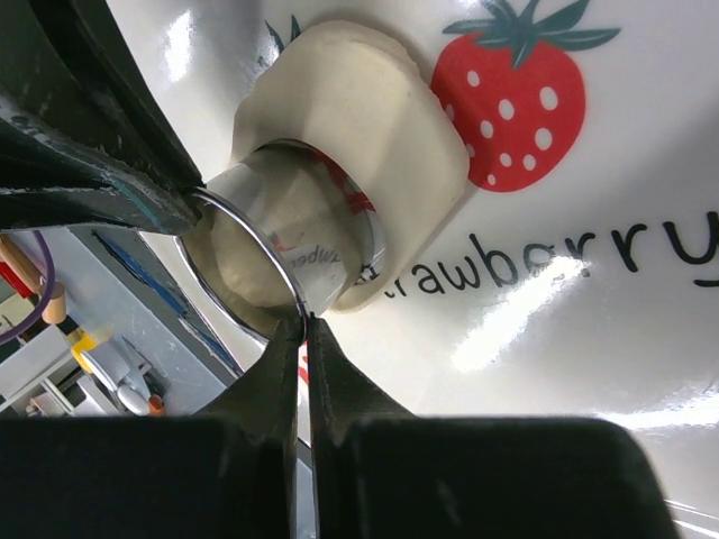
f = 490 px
1. Give me the depth of pixel (562, 354).
0.133m
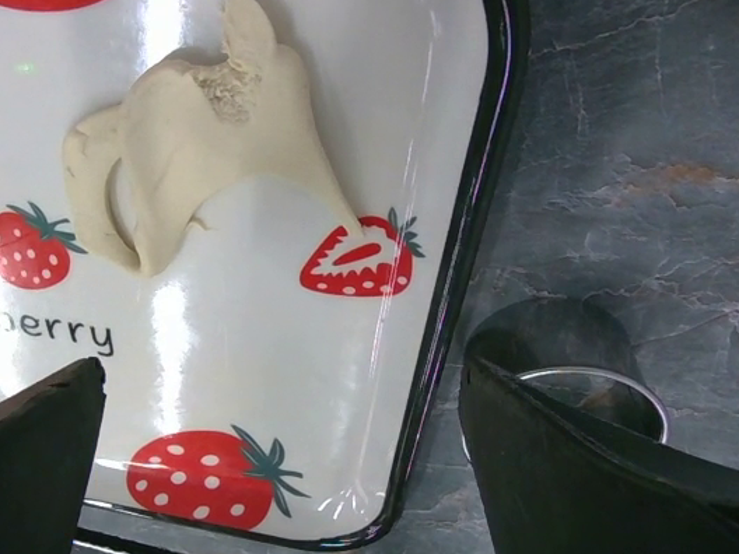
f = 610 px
2. Give me the depth of pixel (237, 437).
0.257m
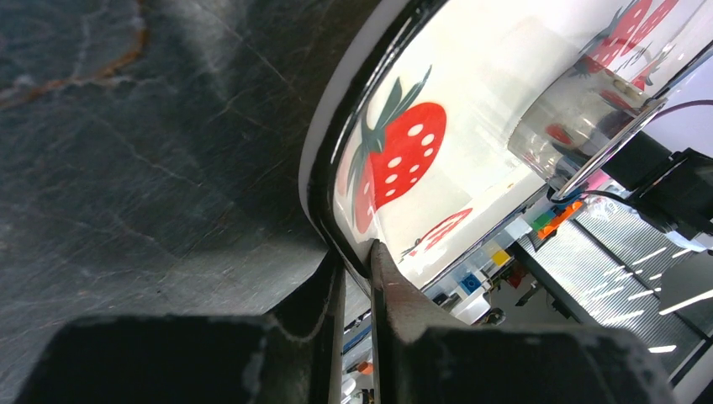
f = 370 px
3. Give me the depth of pixel (416, 15).
0.069m
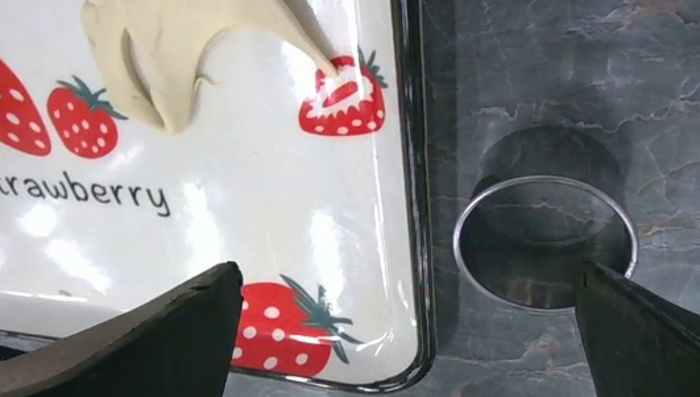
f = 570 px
4. Give me the depth of pixel (621, 120).
0.184m
